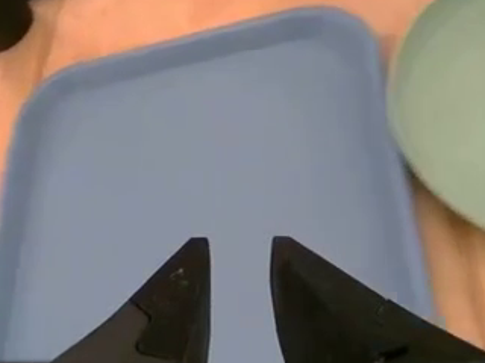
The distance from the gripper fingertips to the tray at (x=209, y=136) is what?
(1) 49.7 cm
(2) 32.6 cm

2

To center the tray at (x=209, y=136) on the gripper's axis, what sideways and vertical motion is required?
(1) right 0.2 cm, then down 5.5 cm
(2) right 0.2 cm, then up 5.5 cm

1

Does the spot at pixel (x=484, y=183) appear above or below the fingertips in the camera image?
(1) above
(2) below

1

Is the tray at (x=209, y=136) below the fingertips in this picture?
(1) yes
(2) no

2

